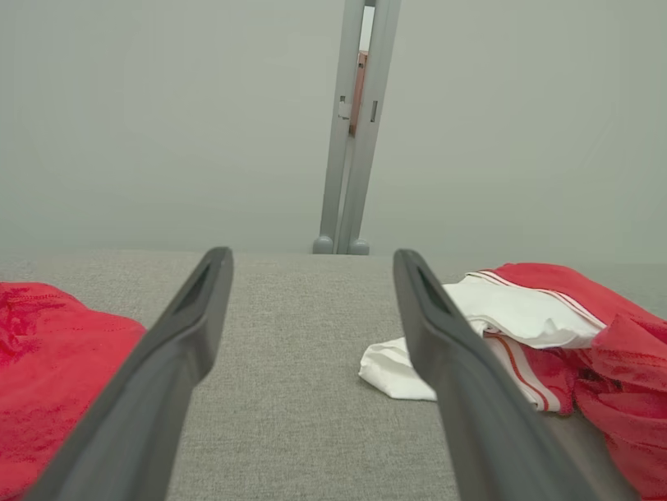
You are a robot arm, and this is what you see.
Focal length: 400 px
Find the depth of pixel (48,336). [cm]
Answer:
About 21.8cm
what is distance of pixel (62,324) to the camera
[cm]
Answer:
About 23.1cm
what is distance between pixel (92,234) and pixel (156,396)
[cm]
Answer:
About 74.4cm
